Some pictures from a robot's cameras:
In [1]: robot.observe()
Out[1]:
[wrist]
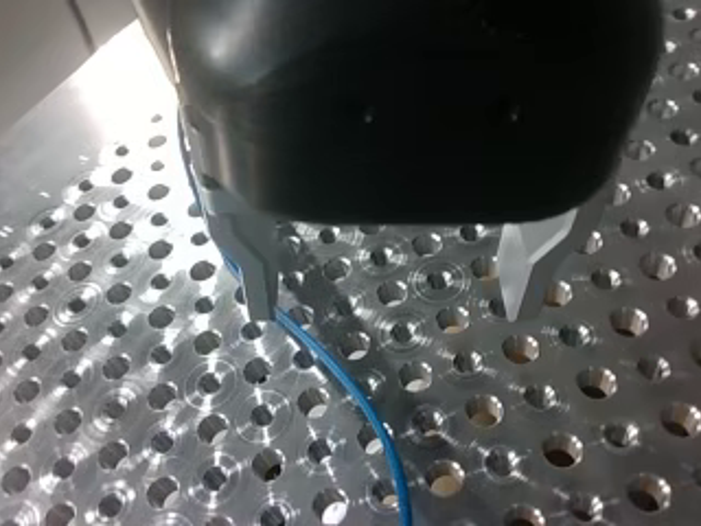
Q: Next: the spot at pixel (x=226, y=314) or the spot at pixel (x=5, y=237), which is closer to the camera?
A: The spot at pixel (x=226, y=314)
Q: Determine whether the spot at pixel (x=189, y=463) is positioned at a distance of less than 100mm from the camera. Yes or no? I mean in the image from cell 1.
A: No
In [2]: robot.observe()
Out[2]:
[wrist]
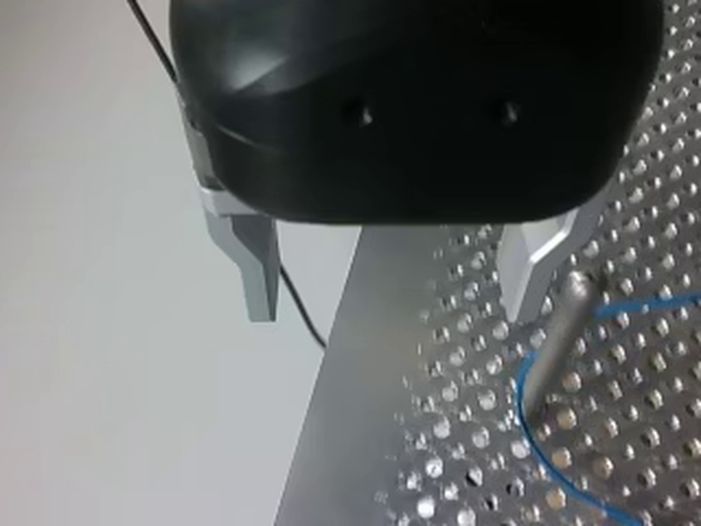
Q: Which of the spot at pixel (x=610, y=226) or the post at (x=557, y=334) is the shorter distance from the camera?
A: The post at (x=557, y=334)
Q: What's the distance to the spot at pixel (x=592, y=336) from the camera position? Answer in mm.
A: 361mm
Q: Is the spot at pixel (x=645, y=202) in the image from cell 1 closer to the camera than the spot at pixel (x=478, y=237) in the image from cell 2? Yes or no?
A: Yes
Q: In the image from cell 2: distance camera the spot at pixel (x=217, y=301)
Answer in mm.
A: 399mm
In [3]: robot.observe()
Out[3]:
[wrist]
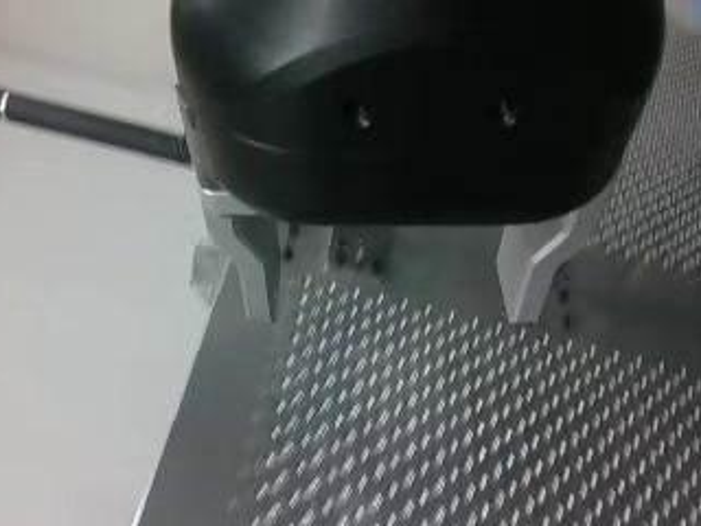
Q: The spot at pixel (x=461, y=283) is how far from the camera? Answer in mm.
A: 570mm
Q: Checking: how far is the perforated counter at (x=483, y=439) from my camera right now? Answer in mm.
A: 459mm
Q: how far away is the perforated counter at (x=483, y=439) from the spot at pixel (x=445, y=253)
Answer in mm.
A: 188mm
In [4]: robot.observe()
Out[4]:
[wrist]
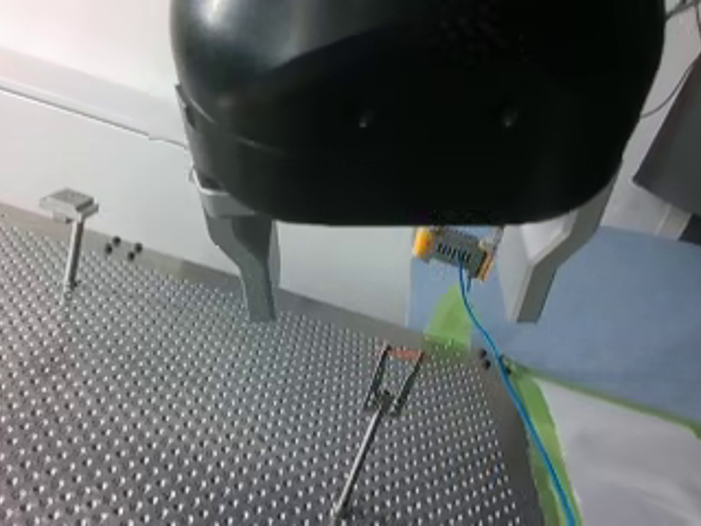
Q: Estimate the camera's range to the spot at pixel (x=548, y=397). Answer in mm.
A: 884mm
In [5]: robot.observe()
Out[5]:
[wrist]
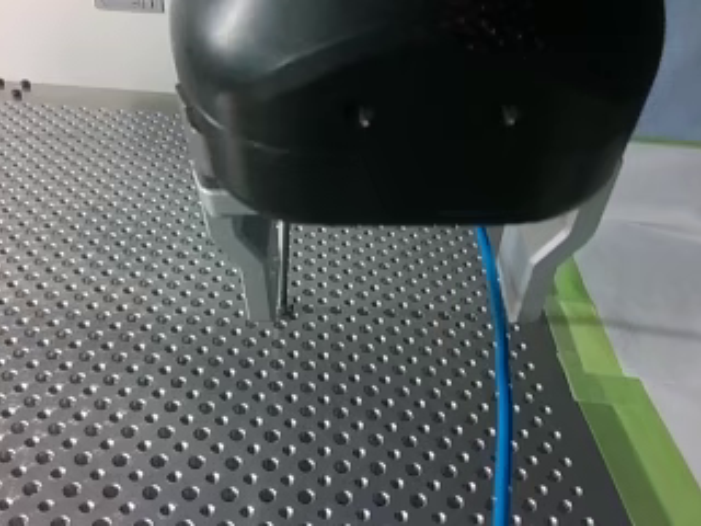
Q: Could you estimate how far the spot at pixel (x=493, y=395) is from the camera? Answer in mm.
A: 424mm
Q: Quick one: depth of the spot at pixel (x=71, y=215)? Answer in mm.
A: 552mm
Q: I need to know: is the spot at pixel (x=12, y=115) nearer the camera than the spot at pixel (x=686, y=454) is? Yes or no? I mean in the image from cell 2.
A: No
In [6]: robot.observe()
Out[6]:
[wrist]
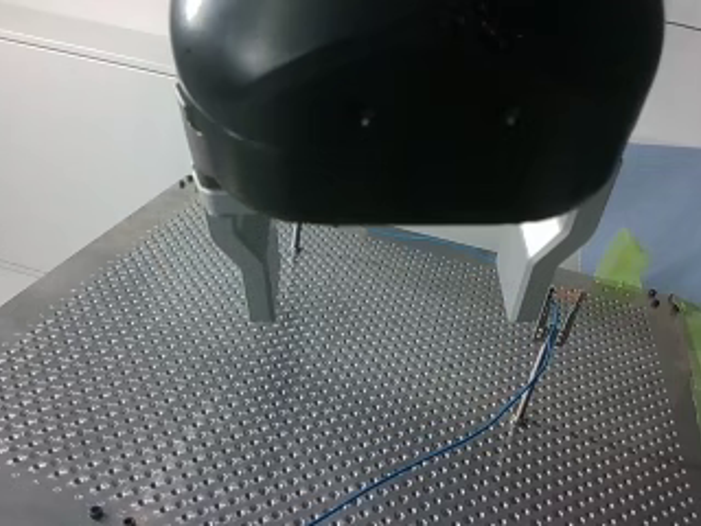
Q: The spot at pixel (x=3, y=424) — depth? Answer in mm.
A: 605mm
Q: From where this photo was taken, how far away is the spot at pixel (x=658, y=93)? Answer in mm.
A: 1473mm
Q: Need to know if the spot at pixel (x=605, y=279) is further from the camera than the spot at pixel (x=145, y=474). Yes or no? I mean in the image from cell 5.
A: Yes
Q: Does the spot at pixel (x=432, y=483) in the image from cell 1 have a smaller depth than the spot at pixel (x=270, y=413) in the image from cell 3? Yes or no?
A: Yes
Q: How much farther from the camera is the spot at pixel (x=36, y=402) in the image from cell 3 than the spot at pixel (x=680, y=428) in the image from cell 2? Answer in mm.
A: 88mm
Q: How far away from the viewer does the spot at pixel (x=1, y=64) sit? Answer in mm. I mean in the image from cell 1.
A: 324mm
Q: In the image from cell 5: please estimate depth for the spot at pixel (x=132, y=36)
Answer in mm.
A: 1177mm
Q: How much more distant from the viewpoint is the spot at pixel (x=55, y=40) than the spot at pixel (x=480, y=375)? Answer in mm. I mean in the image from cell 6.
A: 847mm
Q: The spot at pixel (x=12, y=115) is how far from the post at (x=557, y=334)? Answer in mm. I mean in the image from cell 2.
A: 427mm
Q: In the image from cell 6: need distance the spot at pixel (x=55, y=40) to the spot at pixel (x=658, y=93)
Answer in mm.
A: 1401mm
